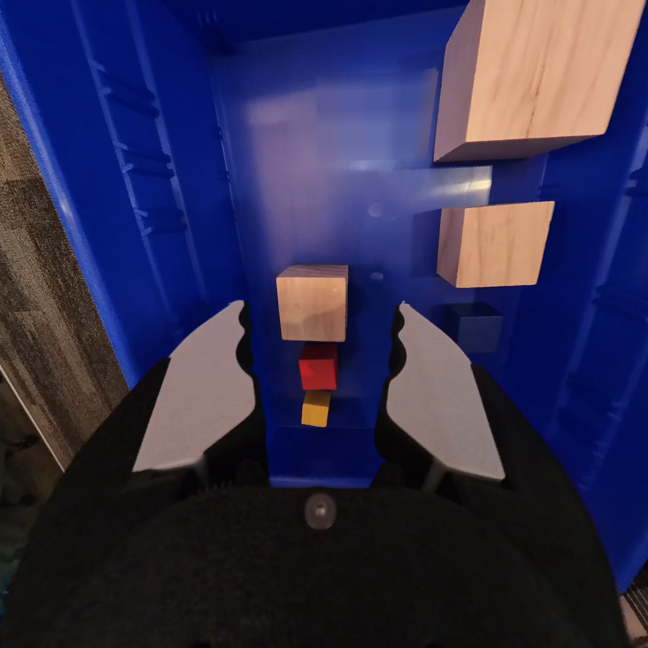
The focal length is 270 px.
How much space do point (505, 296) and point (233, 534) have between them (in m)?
0.196

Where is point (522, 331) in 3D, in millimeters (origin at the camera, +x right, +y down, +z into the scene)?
(129, 5, 176)

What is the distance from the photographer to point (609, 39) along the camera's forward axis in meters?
0.094

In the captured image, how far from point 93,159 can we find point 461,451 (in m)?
0.143

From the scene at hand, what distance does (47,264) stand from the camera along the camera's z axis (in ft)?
3.445

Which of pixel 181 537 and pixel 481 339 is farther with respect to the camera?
pixel 481 339

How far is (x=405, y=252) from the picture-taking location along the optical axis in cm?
17.6

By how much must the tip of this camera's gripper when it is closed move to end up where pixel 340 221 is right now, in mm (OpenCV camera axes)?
(11, -55, 29)

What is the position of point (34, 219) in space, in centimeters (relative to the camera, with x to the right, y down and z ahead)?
(-105.0, -37.8, 98.7)

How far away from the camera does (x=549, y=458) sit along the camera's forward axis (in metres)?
0.063

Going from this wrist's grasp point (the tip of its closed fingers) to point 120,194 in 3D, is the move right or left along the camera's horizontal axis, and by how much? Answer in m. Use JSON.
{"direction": "left", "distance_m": 0.076}

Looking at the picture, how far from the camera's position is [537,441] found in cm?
6.7

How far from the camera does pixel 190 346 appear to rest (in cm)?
9.3

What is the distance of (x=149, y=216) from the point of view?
11.4 centimetres

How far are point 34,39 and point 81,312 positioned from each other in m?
1.388

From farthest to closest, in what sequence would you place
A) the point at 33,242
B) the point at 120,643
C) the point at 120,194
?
1. the point at 33,242
2. the point at 120,194
3. the point at 120,643

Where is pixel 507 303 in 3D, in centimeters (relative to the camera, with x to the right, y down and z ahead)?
(12.1, -1.4, 18.0)

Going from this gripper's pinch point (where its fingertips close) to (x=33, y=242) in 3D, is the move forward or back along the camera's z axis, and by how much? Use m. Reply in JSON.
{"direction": "forward", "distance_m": 0.877}

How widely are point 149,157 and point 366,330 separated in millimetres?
155

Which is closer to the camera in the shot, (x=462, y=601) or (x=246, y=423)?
(x=462, y=601)

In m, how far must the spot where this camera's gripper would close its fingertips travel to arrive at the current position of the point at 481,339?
0.101

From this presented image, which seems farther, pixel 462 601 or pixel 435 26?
pixel 435 26

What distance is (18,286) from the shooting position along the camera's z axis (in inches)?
43.44

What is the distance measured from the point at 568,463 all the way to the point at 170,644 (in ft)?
0.632

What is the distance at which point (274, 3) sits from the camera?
122 mm

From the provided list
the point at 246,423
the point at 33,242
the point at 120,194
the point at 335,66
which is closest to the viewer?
the point at 246,423

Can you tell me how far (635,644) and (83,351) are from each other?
1.708m
